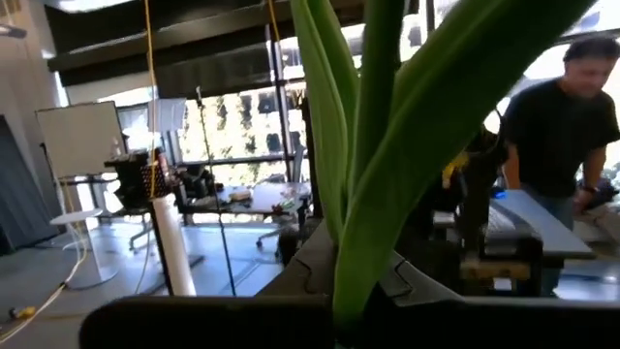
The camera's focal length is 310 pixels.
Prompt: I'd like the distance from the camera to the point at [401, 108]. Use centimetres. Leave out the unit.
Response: 6.5

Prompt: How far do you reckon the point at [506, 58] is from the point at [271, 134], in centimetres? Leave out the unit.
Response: 348.7

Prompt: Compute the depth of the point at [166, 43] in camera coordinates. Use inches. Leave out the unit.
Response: 133.7

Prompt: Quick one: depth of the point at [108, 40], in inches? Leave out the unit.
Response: 140.9

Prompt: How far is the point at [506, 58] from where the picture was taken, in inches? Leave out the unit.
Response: 2.3

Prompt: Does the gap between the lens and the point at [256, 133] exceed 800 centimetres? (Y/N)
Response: N

